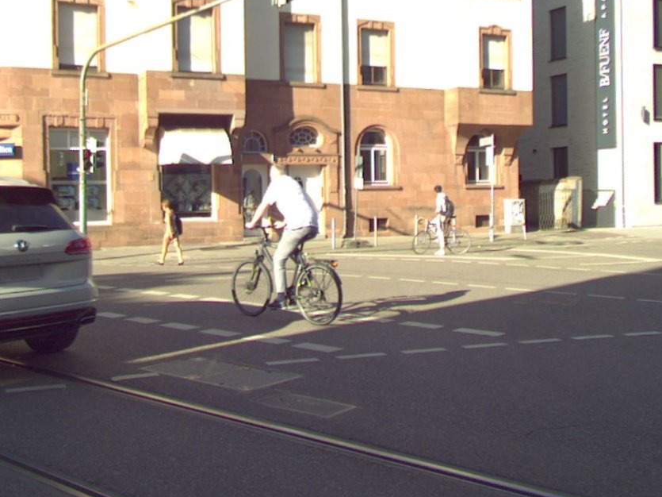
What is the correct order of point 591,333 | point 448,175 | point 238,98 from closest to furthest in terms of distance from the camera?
point 591,333 < point 238,98 < point 448,175

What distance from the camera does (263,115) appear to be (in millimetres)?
25823

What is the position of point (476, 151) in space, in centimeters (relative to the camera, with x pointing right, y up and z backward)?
(601, 394, -3308)

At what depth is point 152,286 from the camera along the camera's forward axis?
245 inches

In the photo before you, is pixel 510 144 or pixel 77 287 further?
pixel 510 144

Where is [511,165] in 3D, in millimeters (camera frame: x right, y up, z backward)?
(6963, 3141, -30988)

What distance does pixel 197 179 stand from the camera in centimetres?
3042

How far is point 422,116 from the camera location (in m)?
28.9

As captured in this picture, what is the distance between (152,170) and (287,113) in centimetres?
505

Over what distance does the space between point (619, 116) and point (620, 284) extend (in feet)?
69.9

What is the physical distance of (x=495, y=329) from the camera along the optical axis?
9484 mm

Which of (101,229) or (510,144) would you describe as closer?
(101,229)

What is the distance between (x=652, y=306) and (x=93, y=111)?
17.0 metres

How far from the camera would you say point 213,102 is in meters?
24.1

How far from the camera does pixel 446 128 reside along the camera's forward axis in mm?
29269

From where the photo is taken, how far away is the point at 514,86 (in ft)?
98.1

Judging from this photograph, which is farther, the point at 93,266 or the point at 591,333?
the point at 591,333

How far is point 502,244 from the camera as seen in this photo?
2804cm

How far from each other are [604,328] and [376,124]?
1911 cm

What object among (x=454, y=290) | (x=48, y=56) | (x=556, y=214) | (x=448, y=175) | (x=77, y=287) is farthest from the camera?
(x=556, y=214)

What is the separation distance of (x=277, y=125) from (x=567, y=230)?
13.7 metres

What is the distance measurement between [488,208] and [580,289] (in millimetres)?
16804

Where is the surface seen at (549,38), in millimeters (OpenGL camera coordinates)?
(10260, 9608, -37413)
